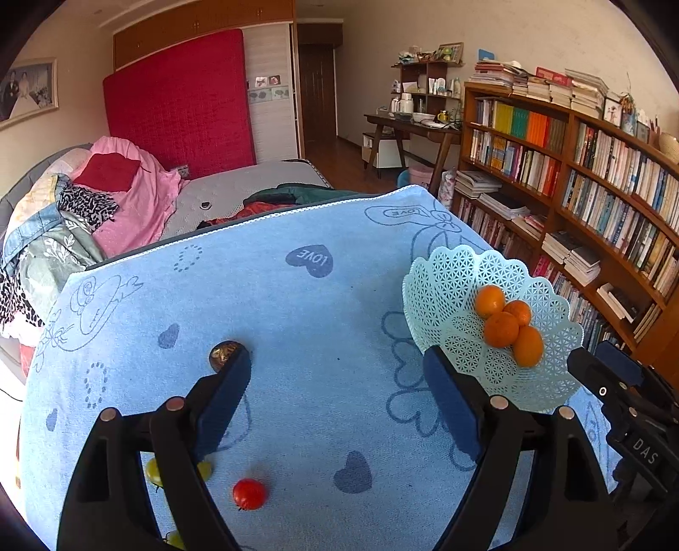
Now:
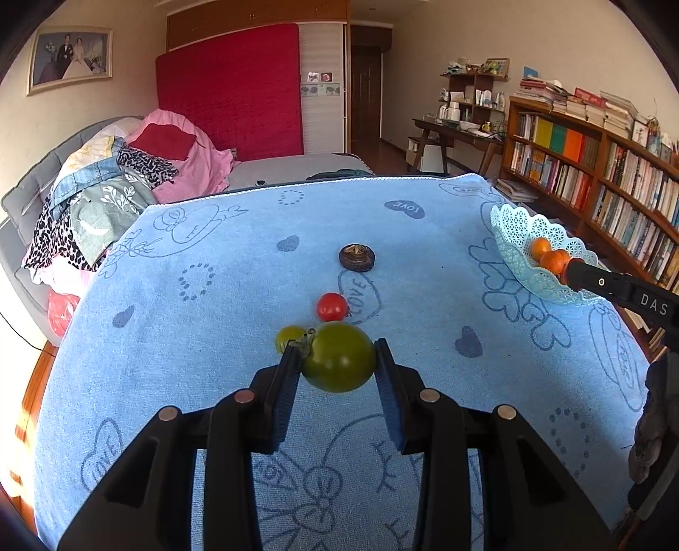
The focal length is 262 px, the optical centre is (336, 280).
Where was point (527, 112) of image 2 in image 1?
[484, 97]
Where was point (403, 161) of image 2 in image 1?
[359, 158]
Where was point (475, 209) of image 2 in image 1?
[402, 249]
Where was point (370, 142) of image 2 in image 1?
[325, 141]
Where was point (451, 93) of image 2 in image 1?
[403, 84]
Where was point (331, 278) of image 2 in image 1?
hidden
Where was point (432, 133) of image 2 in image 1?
[385, 128]
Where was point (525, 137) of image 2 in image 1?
[484, 123]
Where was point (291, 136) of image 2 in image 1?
[241, 146]
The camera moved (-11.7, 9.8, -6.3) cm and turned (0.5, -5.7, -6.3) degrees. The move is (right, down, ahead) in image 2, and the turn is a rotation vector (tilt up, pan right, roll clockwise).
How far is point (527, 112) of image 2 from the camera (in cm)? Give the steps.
Same point in image 1: (484, 97)
Lens distortion: too large to triangulate
Estimated depth ≈ 114.6 cm
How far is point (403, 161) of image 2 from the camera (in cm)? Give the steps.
Same point in image 1: (359, 158)
Lens distortion: too large to triangulate
Estimated depth ≈ 348.2 cm
